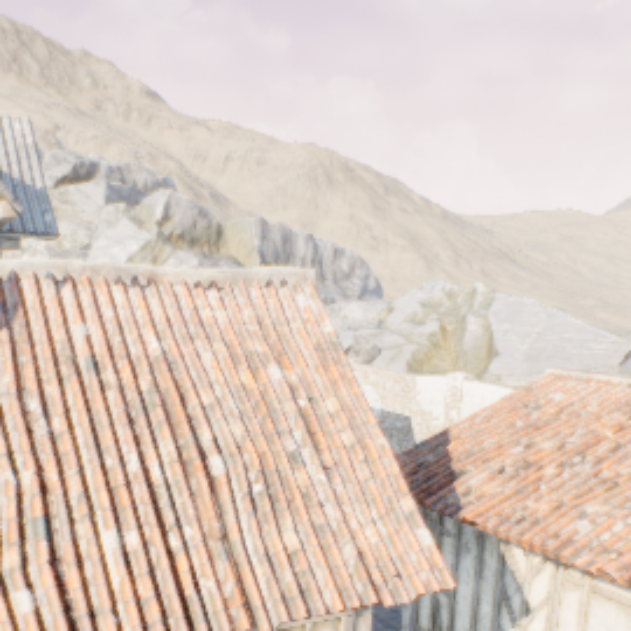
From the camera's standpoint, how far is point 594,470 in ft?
31.1

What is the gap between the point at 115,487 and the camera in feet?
21.2

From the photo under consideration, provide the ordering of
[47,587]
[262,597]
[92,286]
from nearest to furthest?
1. [47,587]
2. [262,597]
3. [92,286]

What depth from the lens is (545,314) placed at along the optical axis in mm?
32044

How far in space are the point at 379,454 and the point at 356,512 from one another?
32.7 inches

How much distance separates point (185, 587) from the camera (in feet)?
19.8

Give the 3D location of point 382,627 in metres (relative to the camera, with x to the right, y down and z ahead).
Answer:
(1.20, 5.56, 12.61)

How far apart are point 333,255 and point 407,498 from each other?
52.5 metres

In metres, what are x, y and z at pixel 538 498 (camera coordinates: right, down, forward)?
(2.73, 2.30, 9.18)

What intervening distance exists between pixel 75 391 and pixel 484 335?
27.5 meters

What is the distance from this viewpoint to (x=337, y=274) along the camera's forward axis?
59529 mm

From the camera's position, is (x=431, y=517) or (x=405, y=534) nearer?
(x=405, y=534)

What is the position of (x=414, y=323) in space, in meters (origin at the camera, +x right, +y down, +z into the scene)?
(4.72, 0.73, 37.63)

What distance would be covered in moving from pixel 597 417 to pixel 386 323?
28219 millimetres

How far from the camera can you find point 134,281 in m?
8.38

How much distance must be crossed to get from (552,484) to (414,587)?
318 centimetres

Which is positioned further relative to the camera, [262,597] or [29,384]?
[29,384]

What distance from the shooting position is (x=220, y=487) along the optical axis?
692 centimetres

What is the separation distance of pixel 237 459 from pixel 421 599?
18.6ft

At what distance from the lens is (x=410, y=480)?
10.6 m

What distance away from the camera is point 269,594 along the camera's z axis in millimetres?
6286

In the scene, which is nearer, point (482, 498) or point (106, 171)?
point (482, 498)

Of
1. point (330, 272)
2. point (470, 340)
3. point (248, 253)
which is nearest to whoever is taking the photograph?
point (470, 340)
